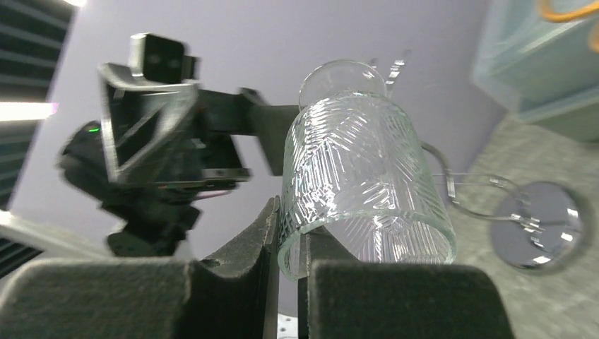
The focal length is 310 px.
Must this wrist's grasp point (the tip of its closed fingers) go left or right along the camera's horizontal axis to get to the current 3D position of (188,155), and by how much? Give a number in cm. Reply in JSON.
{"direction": "left", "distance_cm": 8.2}

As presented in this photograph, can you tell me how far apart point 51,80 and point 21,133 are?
490mm

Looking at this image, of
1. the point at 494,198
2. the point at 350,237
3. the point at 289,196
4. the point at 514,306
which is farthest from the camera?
the point at 494,198

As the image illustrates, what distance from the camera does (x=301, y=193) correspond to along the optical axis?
0.112m

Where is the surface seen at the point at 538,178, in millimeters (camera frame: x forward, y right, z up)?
(507, 391, -17)

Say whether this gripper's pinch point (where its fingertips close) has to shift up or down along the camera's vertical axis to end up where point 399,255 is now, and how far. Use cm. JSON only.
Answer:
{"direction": "down", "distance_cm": 1.9}

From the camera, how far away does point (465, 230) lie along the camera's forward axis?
0.611 metres

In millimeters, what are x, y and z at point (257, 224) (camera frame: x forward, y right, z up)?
(108, -17, -20)

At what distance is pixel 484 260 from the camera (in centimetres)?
53.5

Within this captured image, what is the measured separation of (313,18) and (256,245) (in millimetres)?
607

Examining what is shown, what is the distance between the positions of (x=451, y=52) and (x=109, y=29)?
0.688m

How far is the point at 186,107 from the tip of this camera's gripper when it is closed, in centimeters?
7.9

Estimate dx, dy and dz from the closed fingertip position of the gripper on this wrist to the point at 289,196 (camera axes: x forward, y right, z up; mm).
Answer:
(-29, 0, 7)

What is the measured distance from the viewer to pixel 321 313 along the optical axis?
30 mm

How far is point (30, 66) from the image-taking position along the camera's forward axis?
7.340ft

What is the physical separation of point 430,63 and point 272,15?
1.110ft

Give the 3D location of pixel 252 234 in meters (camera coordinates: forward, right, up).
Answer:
(0.097, -0.017, -0.021)

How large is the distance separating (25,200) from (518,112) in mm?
974

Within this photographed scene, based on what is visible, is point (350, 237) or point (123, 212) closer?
point (350, 237)

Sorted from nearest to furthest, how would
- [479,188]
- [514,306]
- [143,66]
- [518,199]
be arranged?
[143,66], [514,306], [518,199], [479,188]

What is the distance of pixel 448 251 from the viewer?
0.375 feet

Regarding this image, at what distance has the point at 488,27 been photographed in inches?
16.94

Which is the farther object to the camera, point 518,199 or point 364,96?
point 518,199

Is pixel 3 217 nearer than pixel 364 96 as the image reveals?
No

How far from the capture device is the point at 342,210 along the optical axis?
0.100 m

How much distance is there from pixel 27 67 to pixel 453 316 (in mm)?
3085

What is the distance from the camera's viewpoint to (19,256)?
3.030 m
